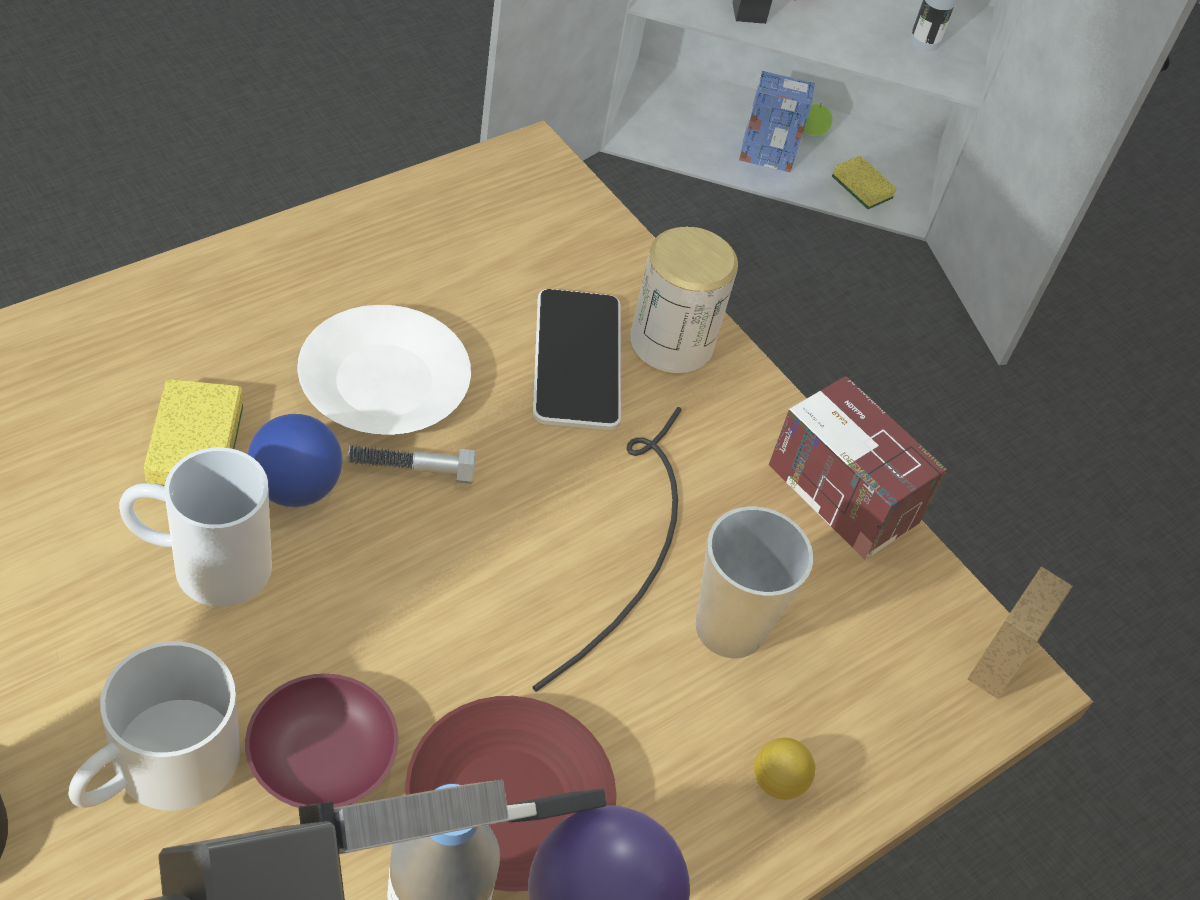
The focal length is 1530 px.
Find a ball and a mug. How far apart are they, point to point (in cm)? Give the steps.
Ball: pixel (784, 768), depth: about 104.9 cm
Mug: pixel (207, 549), depth: about 105.4 cm
Offset across the image: about 42.5 cm
Depth offset = 105.4 - 104.9 = 0.5 cm
Total distance = sqrt(offset across the image^2 + depth offset^2) = sqrt(42.5^2 + 0.5^2) = 42.5 cm
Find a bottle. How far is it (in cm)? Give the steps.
Pixel: (445, 866)
Edges: (390, 862), (499, 862)
Size in pixels = 499 - 390 = 109 px
Real size: about 6.1 cm
Depth = focal length * real size / size in pixels = 1530 * 6.1 / 109 = 85.6 cm
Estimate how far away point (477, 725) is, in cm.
106.4
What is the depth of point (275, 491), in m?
1.132
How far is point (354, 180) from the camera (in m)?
2.582
